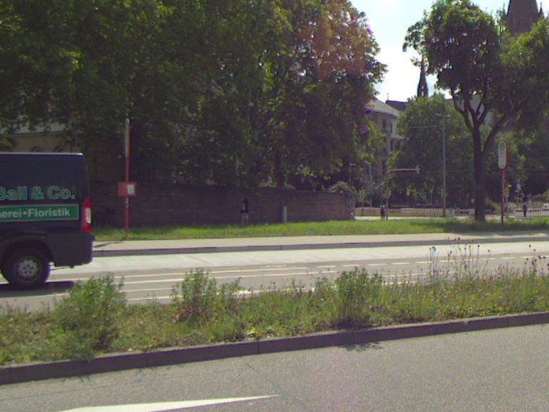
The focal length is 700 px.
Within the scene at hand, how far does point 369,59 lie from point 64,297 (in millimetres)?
41160

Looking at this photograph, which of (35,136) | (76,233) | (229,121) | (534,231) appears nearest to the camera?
(76,233)

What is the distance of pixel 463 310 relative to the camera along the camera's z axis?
757cm

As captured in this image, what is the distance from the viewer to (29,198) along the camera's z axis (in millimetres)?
12028

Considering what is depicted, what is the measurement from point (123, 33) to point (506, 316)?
24.6 meters

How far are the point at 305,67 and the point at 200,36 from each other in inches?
493

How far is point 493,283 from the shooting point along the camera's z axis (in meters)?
9.02

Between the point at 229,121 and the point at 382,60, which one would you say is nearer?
the point at 229,121

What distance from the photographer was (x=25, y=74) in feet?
99.5

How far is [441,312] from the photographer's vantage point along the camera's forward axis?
7.64m

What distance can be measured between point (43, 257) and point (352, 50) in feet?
120

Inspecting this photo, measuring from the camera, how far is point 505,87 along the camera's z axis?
31.0m

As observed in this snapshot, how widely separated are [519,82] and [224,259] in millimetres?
19903

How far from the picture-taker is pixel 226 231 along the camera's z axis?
2341 cm

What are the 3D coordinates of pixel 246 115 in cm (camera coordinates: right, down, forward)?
(-168, -557, 4532)

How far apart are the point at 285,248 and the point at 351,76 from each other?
28.1 meters

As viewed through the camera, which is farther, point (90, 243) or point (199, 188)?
point (199, 188)

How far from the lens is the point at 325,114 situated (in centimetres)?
4471

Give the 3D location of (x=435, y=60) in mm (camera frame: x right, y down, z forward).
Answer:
(8049, -6994, 33947)

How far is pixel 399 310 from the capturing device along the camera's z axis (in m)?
7.54

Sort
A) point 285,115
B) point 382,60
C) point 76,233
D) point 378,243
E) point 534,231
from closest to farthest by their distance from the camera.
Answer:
point 76,233, point 378,243, point 534,231, point 285,115, point 382,60

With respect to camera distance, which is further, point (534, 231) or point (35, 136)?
point (35, 136)

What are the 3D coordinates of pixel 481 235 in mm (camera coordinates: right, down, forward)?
(7299, 1000, 23987)
